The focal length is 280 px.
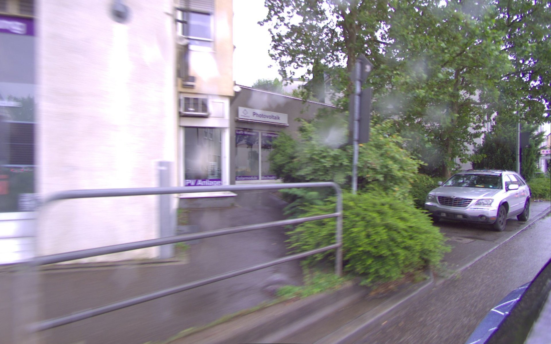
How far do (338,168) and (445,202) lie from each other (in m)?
5.29

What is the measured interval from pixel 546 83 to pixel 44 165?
1712 cm

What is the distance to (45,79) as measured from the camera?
339 centimetres

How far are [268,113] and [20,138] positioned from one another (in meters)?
11.2

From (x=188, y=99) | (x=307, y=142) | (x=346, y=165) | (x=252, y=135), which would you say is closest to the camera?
(x=346, y=165)

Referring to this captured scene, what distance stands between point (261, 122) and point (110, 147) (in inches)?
422

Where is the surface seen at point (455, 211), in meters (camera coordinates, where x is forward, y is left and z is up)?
(7.97, -5.13, -1.15)

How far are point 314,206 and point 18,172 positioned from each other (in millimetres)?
4173

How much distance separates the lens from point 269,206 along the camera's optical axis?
7.95 meters

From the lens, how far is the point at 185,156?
7.70m

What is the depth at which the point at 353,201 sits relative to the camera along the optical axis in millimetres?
4088

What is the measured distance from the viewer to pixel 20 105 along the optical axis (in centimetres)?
350

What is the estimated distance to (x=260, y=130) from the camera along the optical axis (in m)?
14.4

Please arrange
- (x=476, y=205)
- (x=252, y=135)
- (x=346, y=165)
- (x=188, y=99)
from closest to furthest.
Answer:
(x=346, y=165), (x=188, y=99), (x=476, y=205), (x=252, y=135)

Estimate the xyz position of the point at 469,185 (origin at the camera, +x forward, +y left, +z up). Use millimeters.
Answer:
(8749, -6073, -500)

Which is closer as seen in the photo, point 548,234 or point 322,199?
point 322,199

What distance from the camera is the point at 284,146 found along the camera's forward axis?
7.97m

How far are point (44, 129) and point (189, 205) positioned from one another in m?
4.45

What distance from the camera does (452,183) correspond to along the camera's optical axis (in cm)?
933

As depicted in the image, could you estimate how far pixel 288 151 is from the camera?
23.2 ft

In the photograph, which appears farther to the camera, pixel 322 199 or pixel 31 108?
pixel 322 199

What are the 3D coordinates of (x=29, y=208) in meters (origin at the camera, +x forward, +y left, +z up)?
(3.44, 2.92, -0.47)

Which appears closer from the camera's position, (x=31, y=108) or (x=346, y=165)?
(x=31, y=108)
